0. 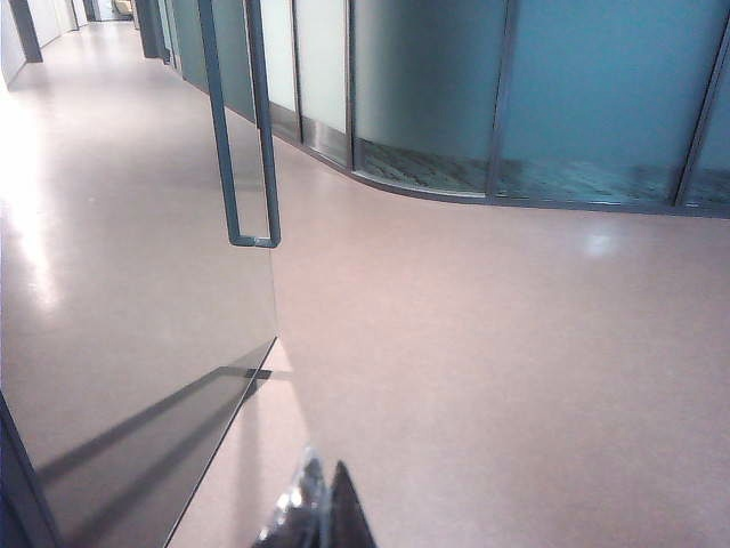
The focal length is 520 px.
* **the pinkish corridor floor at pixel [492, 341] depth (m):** 1.74
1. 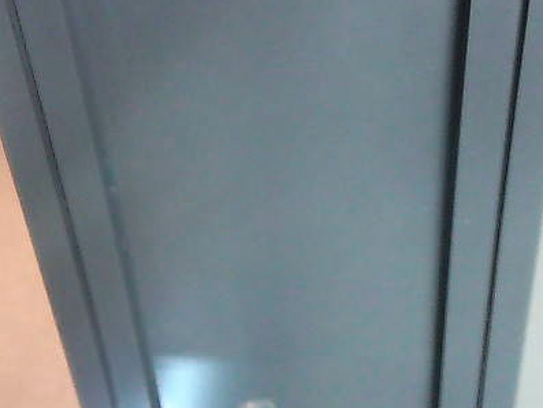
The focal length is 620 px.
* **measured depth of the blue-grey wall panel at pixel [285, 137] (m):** 0.35
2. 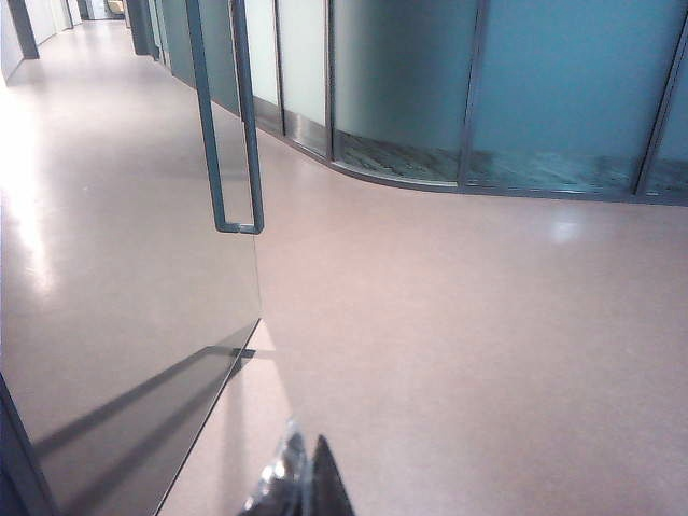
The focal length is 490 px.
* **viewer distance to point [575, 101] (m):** 2.59
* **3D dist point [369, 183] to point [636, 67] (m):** 1.52
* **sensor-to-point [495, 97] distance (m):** 2.66
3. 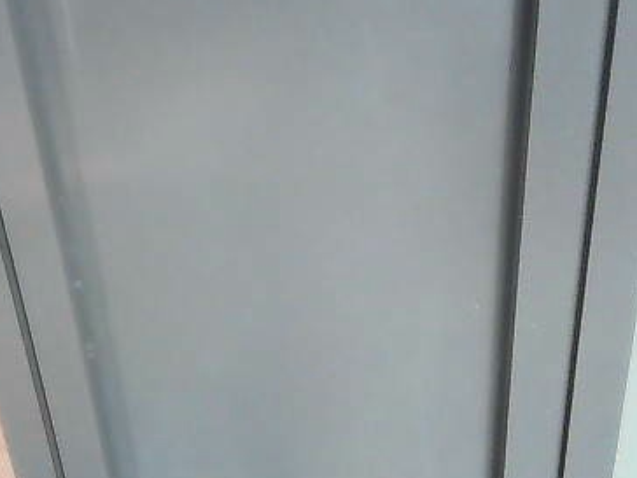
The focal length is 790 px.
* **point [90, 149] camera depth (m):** 0.34
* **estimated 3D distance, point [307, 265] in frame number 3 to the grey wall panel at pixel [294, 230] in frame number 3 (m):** 0.02
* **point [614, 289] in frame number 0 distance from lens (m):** 2.05
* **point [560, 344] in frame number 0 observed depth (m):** 1.72
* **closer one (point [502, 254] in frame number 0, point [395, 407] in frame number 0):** point [395, 407] in frame number 0
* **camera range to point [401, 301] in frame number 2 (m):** 1.86
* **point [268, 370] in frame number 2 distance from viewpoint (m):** 1.50
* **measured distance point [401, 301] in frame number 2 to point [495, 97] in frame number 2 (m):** 1.45
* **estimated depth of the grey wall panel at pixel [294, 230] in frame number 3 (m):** 0.36
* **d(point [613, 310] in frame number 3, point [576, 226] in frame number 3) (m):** 0.04
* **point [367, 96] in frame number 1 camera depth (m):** 0.34
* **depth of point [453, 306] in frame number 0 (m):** 1.93
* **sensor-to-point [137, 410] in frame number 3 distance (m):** 0.39
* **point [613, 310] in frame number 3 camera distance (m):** 0.36
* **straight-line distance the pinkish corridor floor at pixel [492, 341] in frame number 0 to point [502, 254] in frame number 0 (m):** 0.71
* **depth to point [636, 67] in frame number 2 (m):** 2.46
